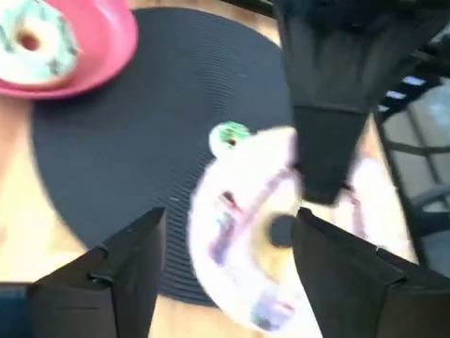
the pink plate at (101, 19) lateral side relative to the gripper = left
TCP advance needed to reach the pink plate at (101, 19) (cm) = 30.0
